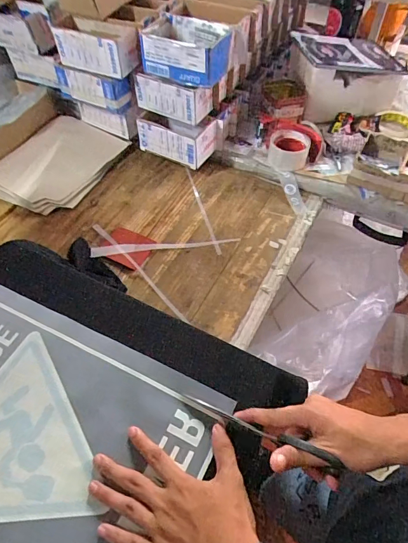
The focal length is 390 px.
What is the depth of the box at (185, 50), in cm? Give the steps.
Edges: (140, 49), (230, 49)
True size ≈ 17.5 cm
Size in the image = 230 - 140 = 90 px
Depth = focal length × true size / size in the image = 390 × 17.5 / 90 = 75.8 cm
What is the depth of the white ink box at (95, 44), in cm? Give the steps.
Edges: (54, 40), (138, 54)
True size ≈ 17.7 cm
Size in the image = √((138 - 54)² + (54 - 40)²) = 85 px
Depth = focal length × true size / size in the image = 390 × 17.7 / 85 = 81.2 cm
